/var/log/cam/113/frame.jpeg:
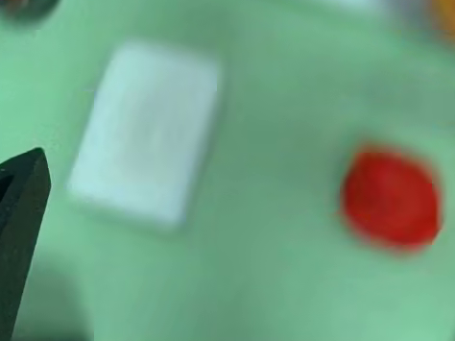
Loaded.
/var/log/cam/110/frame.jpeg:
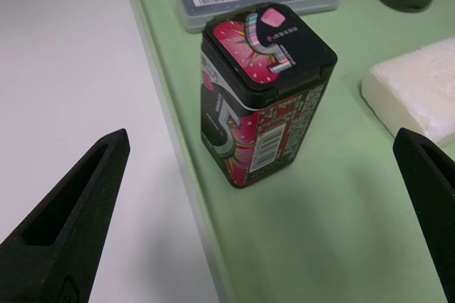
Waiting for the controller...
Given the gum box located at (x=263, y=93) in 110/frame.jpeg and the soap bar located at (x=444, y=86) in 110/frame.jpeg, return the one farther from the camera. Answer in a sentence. Between the gum box located at (x=263, y=93) in 110/frame.jpeg and the soap bar located at (x=444, y=86) in 110/frame.jpeg, the object deeper in the scene is the soap bar.
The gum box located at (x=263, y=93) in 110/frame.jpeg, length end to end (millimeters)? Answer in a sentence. End to end, the gum box located at (x=263, y=93) in 110/frame.jpeg spans about 84 millimeters.
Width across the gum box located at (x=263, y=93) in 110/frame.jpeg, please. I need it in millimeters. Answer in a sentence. The true width of the gum box located at (x=263, y=93) in 110/frame.jpeg is 53 millimeters.
